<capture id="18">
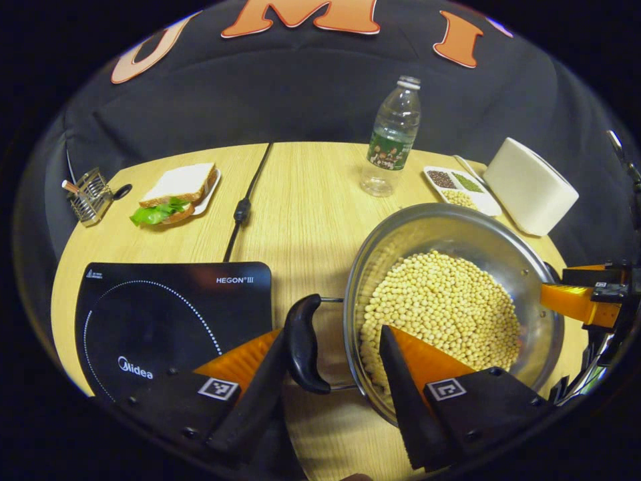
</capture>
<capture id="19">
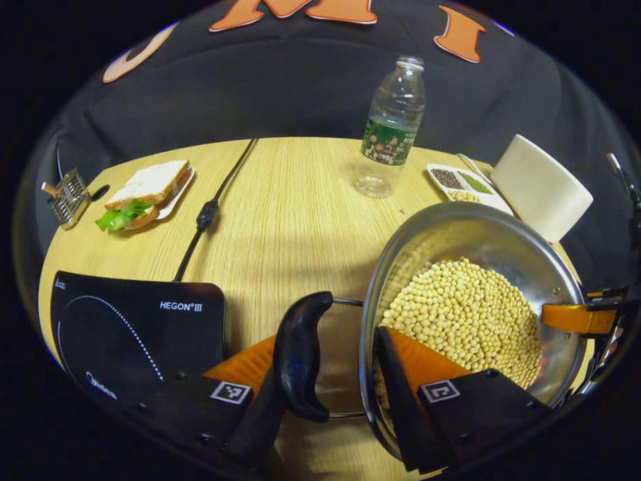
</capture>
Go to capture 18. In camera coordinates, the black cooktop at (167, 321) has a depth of 5.0 inches.
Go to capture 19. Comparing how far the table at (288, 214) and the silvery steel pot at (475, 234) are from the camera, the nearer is the silvery steel pot.
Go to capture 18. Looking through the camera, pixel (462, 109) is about 15.2 inches away.
